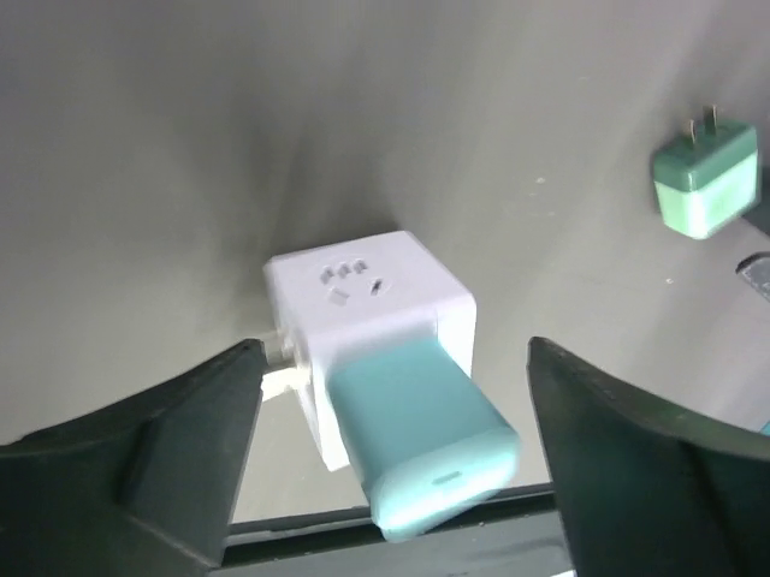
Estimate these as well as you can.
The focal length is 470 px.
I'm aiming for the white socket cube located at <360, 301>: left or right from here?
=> Left.
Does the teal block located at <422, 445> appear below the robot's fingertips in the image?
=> Yes.
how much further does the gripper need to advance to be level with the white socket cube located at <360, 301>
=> 0.5 inches.
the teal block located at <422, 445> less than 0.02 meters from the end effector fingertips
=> No.
